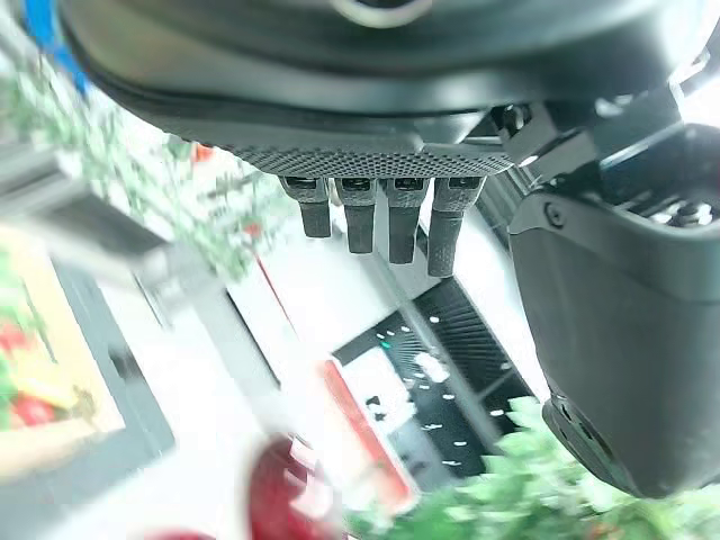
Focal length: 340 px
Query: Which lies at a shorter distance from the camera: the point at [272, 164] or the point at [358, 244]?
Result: point at [272, 164]
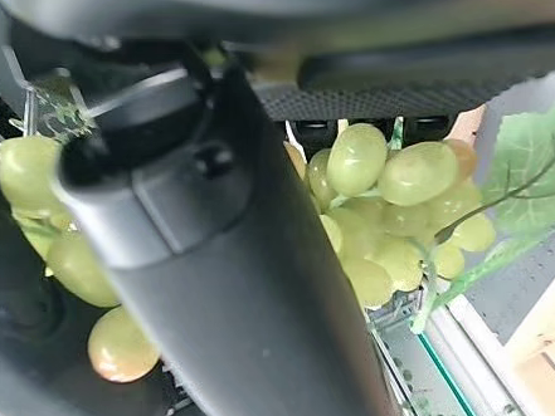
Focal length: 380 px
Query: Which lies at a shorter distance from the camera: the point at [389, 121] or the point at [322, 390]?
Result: point at [322, 390]
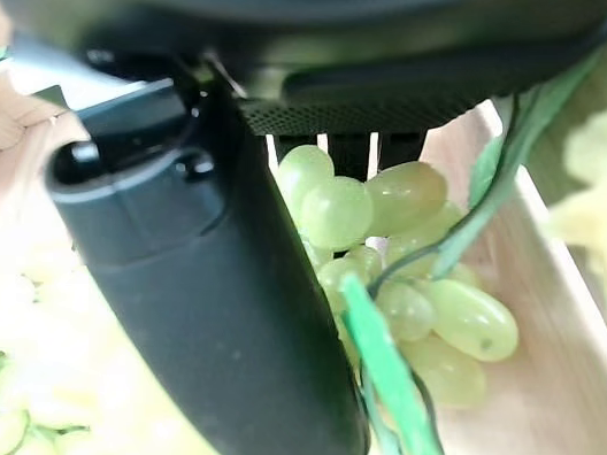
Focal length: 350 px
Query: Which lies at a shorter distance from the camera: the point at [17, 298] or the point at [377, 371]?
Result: point at [377, 371]
